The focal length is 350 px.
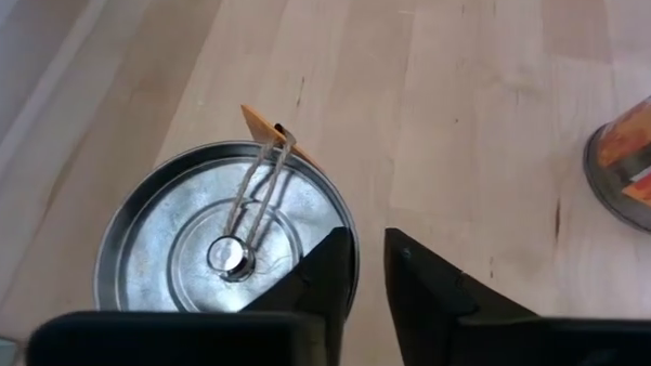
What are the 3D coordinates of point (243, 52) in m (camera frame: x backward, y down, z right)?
(-0.233, -0.087, -0.055)

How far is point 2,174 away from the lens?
20.3 cm

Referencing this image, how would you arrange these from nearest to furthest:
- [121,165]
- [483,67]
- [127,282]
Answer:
1. [127,282]
2. [121,165]
3. [483,67]

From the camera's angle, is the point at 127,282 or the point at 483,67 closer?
the point at 127,282

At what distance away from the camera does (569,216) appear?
200 millimetres

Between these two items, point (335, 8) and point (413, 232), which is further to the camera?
point (335, 8)

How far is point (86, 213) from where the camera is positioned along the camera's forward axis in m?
0.20

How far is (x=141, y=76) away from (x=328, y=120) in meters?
0.12

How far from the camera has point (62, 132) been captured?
21.3 centimetres

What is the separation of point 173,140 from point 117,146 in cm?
3.3

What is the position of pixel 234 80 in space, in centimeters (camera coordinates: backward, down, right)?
(-22.6, -6.6, -5.8)

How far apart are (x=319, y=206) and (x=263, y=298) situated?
0.169ft

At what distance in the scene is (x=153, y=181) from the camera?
0.364 feet

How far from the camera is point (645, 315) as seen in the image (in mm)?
183

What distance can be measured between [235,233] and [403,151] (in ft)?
0.44

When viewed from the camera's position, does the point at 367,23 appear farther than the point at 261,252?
Yes

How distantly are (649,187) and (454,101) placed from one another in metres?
0.11

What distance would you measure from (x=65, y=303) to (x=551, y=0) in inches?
14.38

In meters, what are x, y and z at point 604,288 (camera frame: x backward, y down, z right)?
(-0.187, 0.058, 0.153)

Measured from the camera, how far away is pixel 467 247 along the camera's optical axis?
0.634ft

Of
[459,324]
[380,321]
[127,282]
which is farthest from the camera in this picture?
[380,321]

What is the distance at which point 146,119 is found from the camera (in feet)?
0.71

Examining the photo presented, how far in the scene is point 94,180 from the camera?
7.99 inches
